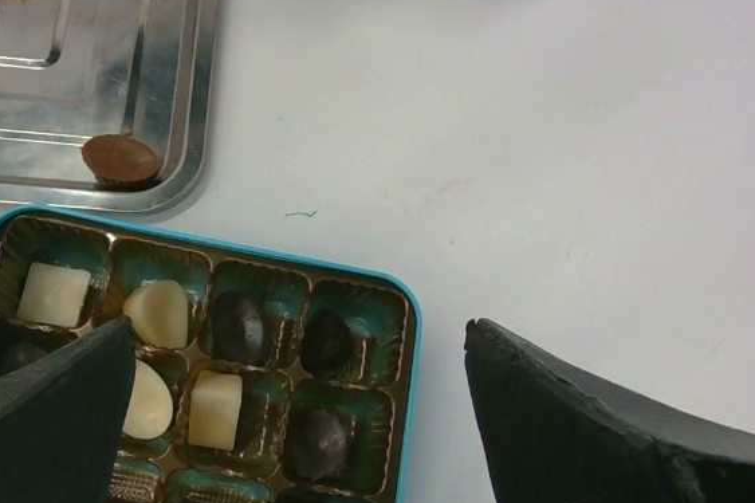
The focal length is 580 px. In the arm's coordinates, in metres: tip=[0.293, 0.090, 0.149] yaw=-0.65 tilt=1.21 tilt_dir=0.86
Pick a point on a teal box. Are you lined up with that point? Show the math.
Teal box: at (246, 487)
Spot straight below the gripper: (262, 379)
Gap right in the image ~ -0.005 m
Gap up in the image ~ -0.044 m
Image right, in the arm's axes = (cos(yaw), sin(yaw)) = (cos(-0.65), sin(-0.65)) = (0.796, -0.605)
Image up, in the arm's axes = (-sin(yaw), cos(yaw)) = (0.605, 0.796)
Move = gap right * image right + gap up * image up = -0.005 * (0.796, -0.605) + (-0.044) * (0.605, 0.796) = (-0.031, -0.032) m
Target = tip + move = (0.293, 0.090) + (-0.031, -0.032) = (0.262, 0.058) m
Length of the move = sqrt((-0.031)**2 + (-0.032)**2) = 0.045 m
Lined up (within 0.02 m)? 0.045 >= 0.02, so no
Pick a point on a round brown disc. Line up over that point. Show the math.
Round brown disc: at (120, 158)
Spot straight below the gripper: (262, 379)
Gap right in the image ~ -0.073 m
Gap up in the image ~ 0.111 m
Image right, in the arm's axes = (cos(yaw), sin(yaw)) = (cos(-0.65), sin(-0.65)) = (0.796, -0.605)
Image up, in the arm's axes = (-sin(yaw), cos(yaw)) = (0.605, 0.796)
Move = gap right * image right + gap up * image up = -0.073 * (0.796, -0.605) + 0.111 * (0.605, 0.796) = (0.009, 0.133) m
Target = tip + move = (0.293, 0.090) + (0.009, 0.133) = (0.302, 0.223) m
Length of the move = sqrt(0.009**2 + 0.133**2) = 0.133 m
Already lined up (within 0.02 m)? 0.133 >= 0.02, so no
